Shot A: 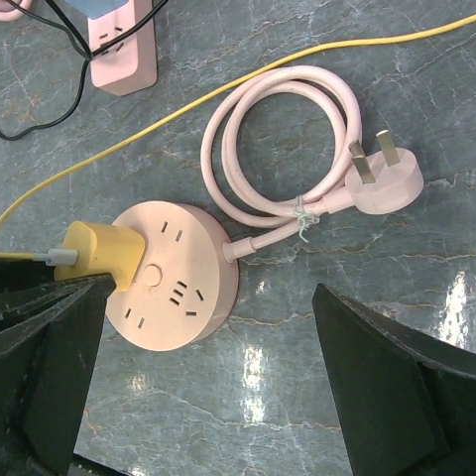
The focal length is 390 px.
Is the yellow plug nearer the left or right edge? Left
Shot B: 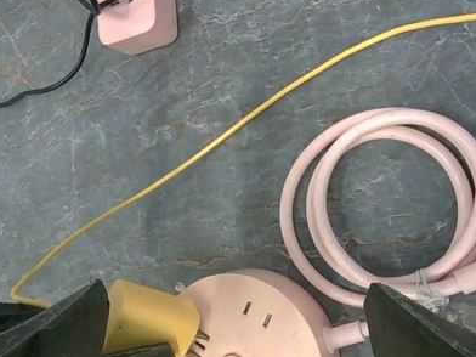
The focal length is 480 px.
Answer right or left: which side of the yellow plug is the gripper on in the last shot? Right
